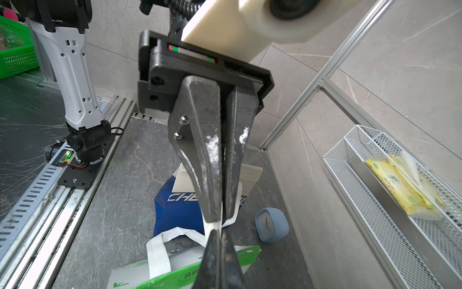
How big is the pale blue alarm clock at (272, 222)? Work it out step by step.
True size ≈ 10.6 cm
Endpoints: (256, 228), (286, 219)
Size in pixels = sqrt((286 - 256)^2 + (228 - 219)^2) = 31 px
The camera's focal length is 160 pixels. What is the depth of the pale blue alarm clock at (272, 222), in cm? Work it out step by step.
Distance = focal length * true size / size in pixels = 160 * 10.6 / 31 = 54.7 cm
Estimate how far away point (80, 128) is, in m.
0.379
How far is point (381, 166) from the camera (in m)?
0.363
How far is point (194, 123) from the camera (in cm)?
8.8
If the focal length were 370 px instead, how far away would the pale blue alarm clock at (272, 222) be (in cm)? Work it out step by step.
Distance = focal length * true size / size in pixels = 370 * 10.6 / 31 = 126.5 cm
